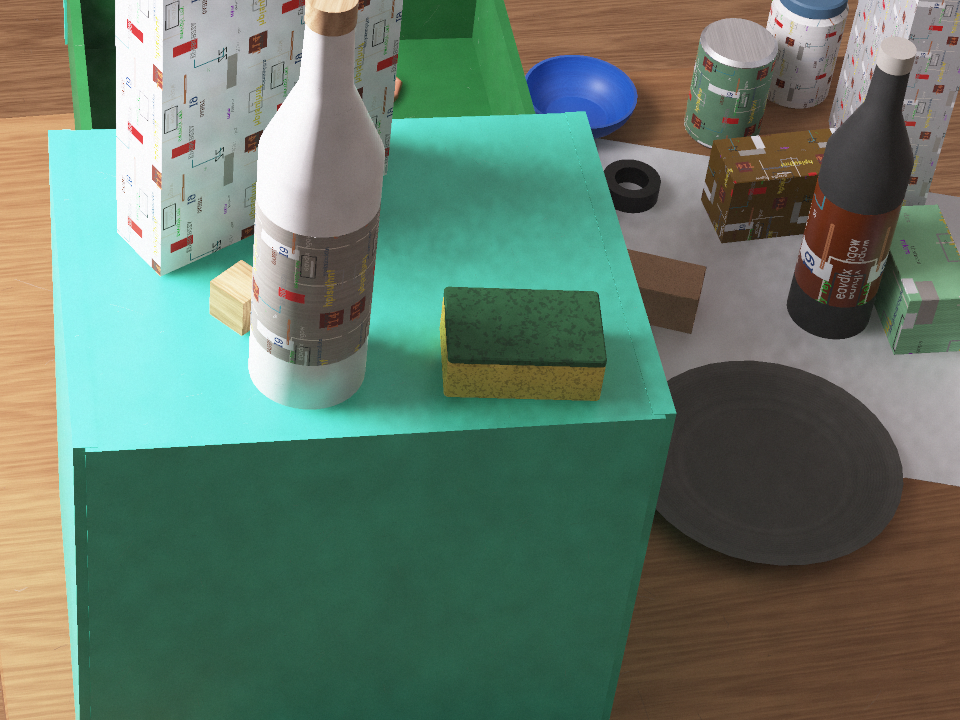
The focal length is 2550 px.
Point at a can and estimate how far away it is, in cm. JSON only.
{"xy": [730, 81], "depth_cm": 238.7}
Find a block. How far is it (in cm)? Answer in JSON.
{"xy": [233, 297], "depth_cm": 165.8}
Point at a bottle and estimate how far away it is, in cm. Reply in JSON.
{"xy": [316, 225], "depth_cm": 152.1}
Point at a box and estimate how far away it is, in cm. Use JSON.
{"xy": [921, 285], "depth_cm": 224.3}
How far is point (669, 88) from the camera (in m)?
2.512
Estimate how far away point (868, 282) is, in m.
2.240
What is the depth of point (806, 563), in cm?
207.2
